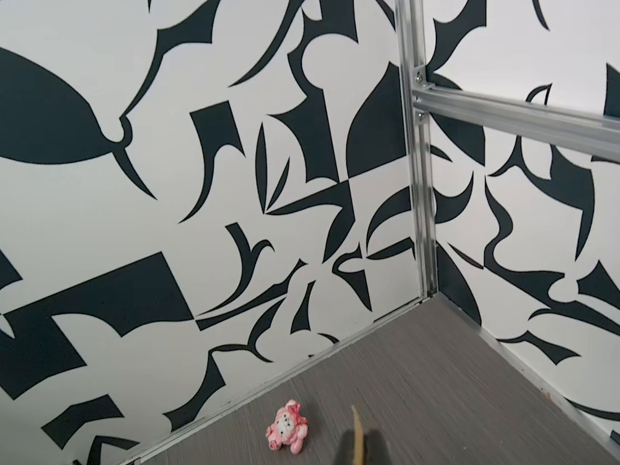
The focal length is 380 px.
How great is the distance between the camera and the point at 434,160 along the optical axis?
27.43 inches

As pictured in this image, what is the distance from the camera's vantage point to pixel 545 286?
20.88 inches

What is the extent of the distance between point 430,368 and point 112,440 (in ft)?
1.88

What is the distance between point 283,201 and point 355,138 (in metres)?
0.16

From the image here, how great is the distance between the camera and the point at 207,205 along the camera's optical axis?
61.7cm

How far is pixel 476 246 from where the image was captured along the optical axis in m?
0.66

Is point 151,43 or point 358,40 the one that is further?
point 358,40

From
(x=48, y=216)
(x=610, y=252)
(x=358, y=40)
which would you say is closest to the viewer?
(x=610, y=252)

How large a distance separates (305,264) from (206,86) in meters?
0.33

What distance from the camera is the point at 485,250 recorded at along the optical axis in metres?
0.64

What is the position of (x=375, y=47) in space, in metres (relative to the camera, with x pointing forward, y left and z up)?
(0.606, -0.110, 0.281)

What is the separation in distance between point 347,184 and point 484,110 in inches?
10.53

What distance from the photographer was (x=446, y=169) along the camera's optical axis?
66.7cm

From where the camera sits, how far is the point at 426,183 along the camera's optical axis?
72.6cm

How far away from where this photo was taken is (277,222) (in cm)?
67.1

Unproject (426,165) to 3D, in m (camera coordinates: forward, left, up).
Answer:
(0.709, -0.227, 0.122)

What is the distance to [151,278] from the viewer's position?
0.63 metres

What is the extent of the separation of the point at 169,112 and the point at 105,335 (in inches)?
13.40

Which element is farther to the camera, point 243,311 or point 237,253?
point 243,311

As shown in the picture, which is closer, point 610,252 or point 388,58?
point 610,252

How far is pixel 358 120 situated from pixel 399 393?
0.44 metres

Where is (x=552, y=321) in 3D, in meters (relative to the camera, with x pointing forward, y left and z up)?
(0.542, -0.380, -0.131)

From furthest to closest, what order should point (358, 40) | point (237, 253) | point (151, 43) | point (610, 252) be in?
point (237, 253) → point (358, 40) → point (151, 43) → point (610, 252)
